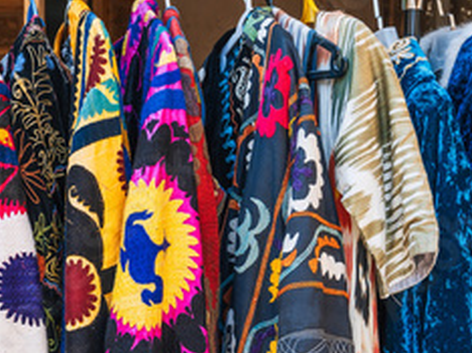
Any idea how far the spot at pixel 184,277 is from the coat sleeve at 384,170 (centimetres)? 35.1 cm
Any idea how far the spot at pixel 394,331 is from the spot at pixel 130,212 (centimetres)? 48.4 cm
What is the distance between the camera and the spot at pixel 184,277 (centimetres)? 154.2 cm
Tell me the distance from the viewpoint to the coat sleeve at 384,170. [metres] 1.612 m
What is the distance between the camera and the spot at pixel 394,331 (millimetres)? 1699 mm
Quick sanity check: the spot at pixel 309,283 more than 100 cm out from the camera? yes
